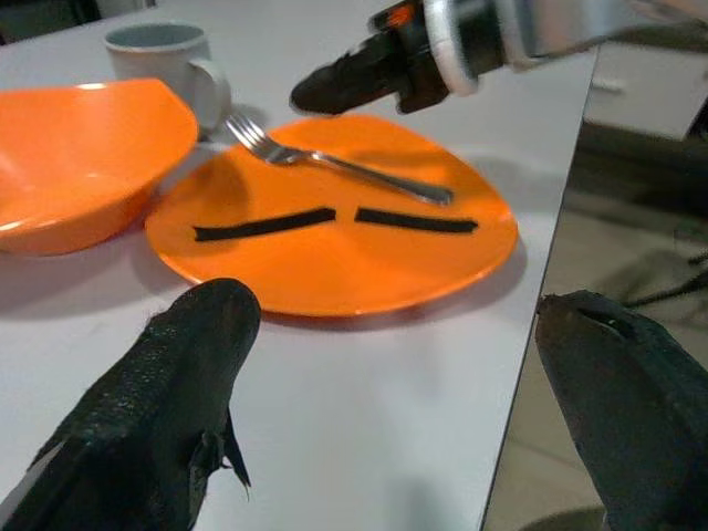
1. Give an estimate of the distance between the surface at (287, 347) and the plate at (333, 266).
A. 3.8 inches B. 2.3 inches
B
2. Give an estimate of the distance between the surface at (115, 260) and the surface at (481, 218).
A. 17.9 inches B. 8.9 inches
B
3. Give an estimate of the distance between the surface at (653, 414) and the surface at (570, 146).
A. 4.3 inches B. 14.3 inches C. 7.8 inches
B
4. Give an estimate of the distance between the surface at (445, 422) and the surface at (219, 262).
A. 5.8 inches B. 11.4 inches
A
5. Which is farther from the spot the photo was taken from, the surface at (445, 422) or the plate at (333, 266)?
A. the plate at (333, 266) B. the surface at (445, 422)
A
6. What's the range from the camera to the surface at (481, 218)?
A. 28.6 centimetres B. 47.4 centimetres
A
